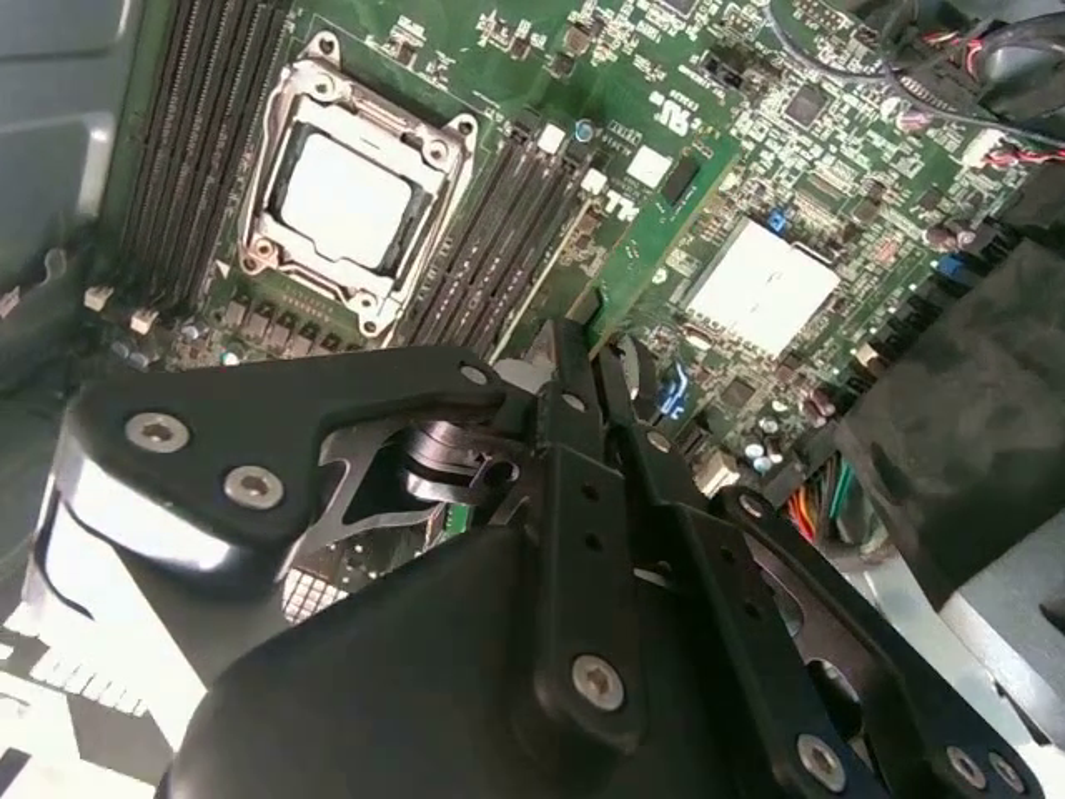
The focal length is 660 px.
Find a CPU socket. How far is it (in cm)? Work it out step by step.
Pixel: (356, 190)
Edges: (263, 138), (441, 236)
Size in pixels = sqrt((441 - 263)**2 + (236 - 138)**2) = 203 px
Physical size ~ 7.6 cm
Distance = focal length * physical size / size in pixels = 660 * 7.6 / 203 = 24.7 cm
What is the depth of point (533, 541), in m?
0.09
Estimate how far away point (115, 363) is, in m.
0.31
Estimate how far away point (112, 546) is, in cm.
7.0
